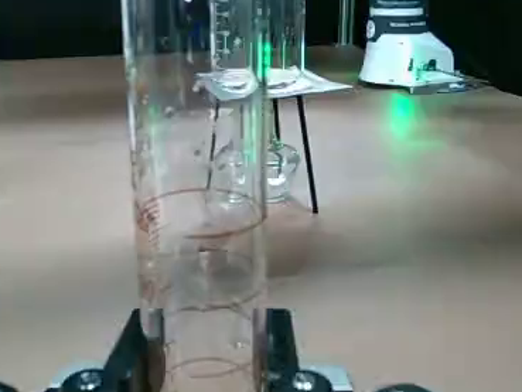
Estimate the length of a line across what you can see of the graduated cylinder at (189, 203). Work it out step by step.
Actual size ≈ 2.8 cm
Opposite edges: (133, 203), (266, 203)
Size in the image = 266 − 133 = 133 px
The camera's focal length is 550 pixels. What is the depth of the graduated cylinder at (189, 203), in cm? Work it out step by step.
Depth = focal length × actual size / size in the image = 550 × 2.8 / 133 = 11.6 cm
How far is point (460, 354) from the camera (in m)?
0.36
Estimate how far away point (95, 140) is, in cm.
83.3
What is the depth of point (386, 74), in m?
1.14
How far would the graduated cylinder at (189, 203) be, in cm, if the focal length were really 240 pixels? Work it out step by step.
Depth = focal length × actual size / size in the image = 240 × 2.8 / 133 = 5.1 cm
